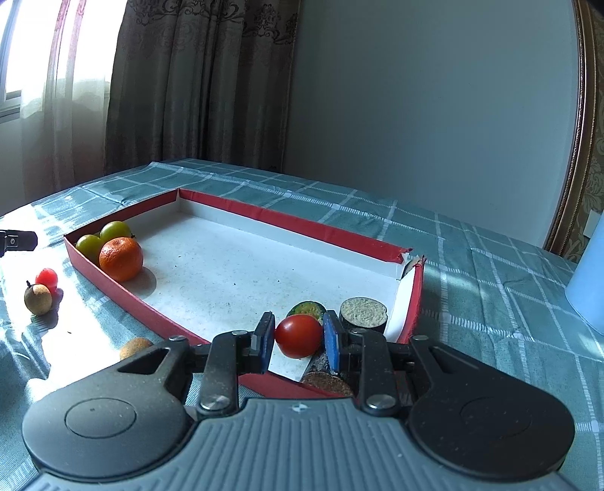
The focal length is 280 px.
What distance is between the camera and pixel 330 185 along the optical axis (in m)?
0.617

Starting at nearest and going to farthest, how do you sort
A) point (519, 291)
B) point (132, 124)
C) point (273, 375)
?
point (273, 375) < point (519, 291) < point (132, 124)

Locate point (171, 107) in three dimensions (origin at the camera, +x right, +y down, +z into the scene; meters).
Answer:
(-0.435, -0.494, 0.804)

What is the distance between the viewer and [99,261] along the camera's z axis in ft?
0.702

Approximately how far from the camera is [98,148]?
720 millimetres

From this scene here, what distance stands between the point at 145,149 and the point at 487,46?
4.409 ft

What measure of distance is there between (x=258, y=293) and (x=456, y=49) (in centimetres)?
115.7

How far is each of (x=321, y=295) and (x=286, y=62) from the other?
1.306 metres

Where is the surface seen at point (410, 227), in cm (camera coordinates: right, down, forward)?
(18.7, -4.1, 44.5)

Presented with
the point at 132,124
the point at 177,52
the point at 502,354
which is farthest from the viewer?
the point at 132,124

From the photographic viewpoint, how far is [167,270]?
0.828ft

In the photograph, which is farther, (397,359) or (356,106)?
(356,106)

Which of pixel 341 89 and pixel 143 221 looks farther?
pixel 341 89

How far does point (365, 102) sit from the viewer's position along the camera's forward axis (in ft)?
3.467

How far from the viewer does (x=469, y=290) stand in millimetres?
287

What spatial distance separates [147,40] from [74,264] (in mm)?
927

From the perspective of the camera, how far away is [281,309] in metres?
0.231

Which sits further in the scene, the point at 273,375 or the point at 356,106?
the point at 356,106

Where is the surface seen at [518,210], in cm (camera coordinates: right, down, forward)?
(82.4, -15.4, 81.3)

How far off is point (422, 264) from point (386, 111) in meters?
0.993

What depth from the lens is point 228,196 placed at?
1.530 feet

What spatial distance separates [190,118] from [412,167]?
2.874 ft

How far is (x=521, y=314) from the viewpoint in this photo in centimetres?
24.8
